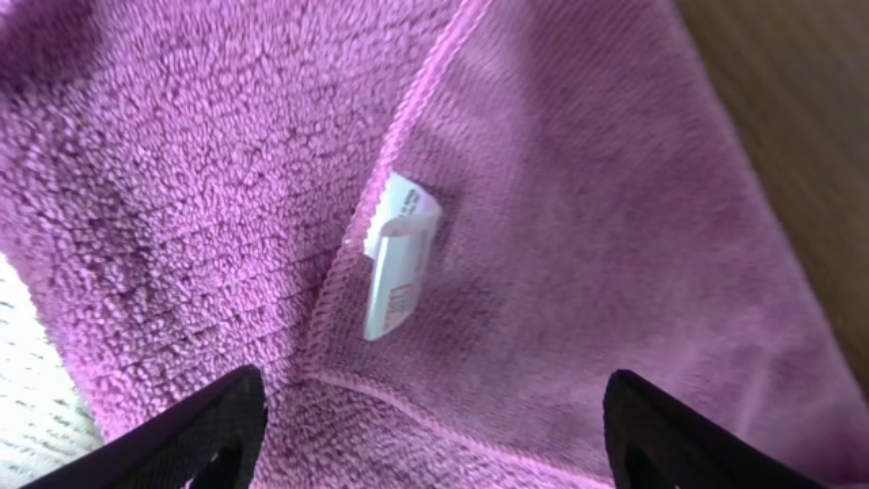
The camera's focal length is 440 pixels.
What's the fingertip-to-target distance if the target is the white tag seen at (409, 209)? Answer in millimeters. Answer in JSON. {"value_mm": 47}
I'm trying to aim at the fluffy purple terry cloth seen at (209, 121) — tell me the sideways and up/down shift. Answer in millimeters. Answer in JSON. Use signs: + is right and down. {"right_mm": -49, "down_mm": -55}
What advance is still needed to bring the fingertips level with the fluffy purple terry cloth seen at (209, 121)? Answer in millimeters. Answer in JSON. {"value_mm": 28}
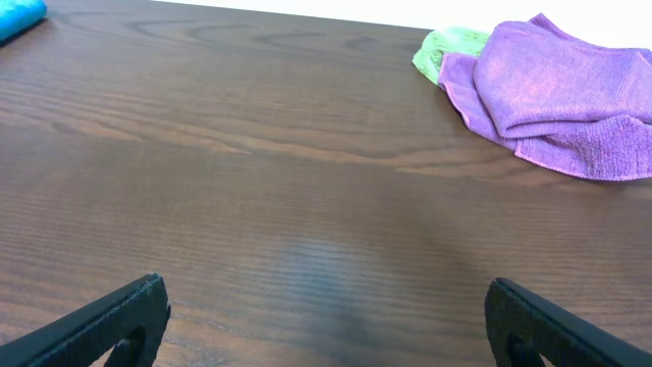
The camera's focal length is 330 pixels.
What's the fingertip-to-target distance if the target is the fluffy purple terry cloth seen at (551, 95)? Answer in millimeters. Answer in JSON. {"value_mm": 374}
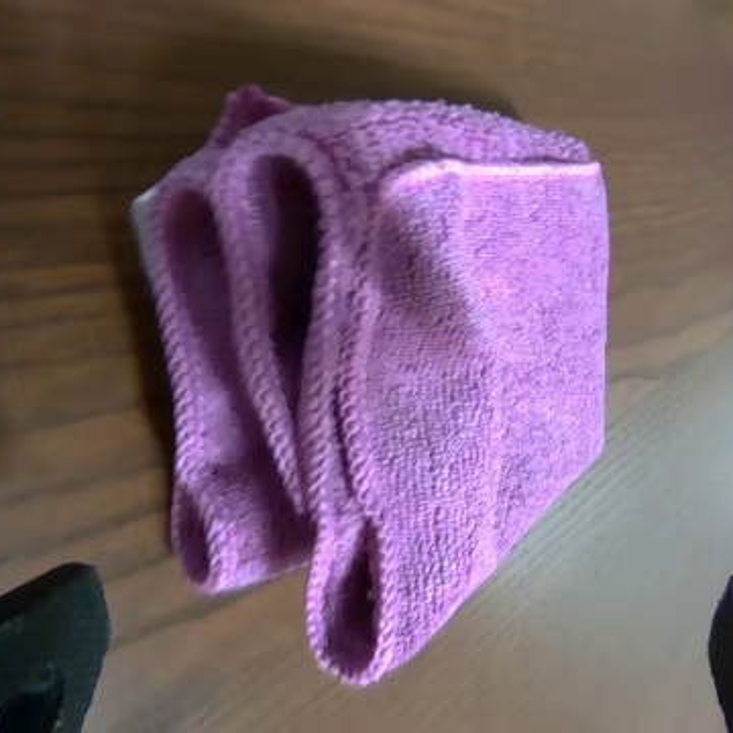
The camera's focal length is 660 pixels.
What's the fingertip-to-target distance if the target is the fluffy purple terry cloth seen at (373, 233)? Answer in millimeters. Answer in JSON. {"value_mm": 61}
